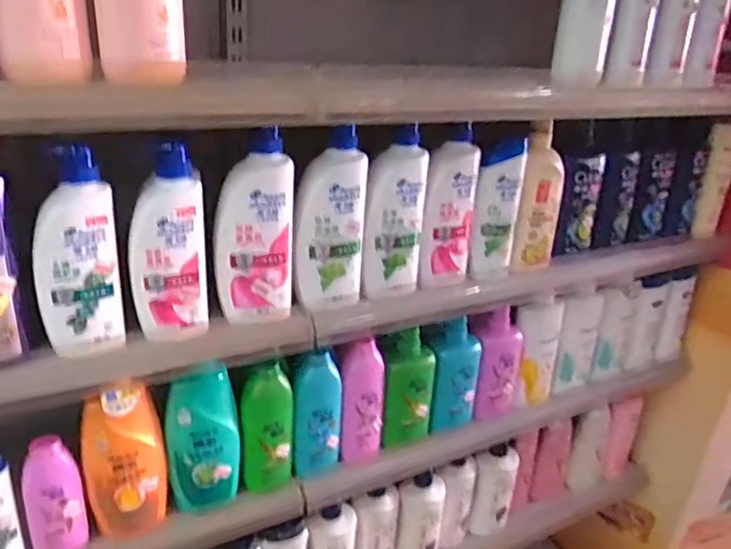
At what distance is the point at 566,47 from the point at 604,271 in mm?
442

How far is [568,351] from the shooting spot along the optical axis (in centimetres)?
110.5

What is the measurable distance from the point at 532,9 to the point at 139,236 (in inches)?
24.41

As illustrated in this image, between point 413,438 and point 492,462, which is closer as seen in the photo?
point 413,438

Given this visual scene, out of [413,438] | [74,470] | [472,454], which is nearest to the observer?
[74,470]

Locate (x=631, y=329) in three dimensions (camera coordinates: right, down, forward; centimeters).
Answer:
(52.6, 10.9, 119.0)

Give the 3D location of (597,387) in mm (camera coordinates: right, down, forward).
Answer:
(464, 226, 1207)

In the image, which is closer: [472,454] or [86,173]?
[86,173]

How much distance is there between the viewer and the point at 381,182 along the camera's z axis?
2.460 feet

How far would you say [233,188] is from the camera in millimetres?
667

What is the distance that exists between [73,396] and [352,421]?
1.251 feet

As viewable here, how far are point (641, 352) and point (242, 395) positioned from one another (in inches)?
34.06

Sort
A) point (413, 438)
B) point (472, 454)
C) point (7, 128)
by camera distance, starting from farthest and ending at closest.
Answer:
1. point (472, 454)
2. point (413, 438)
3. point (7, 128)

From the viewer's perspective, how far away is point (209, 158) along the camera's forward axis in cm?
76.2

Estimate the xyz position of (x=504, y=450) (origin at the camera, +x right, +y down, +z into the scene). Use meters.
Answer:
(0.269, 0.341, 1.167)

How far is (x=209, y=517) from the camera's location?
84.7cm

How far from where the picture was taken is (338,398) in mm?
860

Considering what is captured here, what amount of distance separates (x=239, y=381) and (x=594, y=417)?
0.813 metres

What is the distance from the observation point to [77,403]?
68.2cm

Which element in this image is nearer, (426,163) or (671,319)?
(426,163)

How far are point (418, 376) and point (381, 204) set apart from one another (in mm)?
295

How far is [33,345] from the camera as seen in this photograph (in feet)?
2.051

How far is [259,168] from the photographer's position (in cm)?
66.6
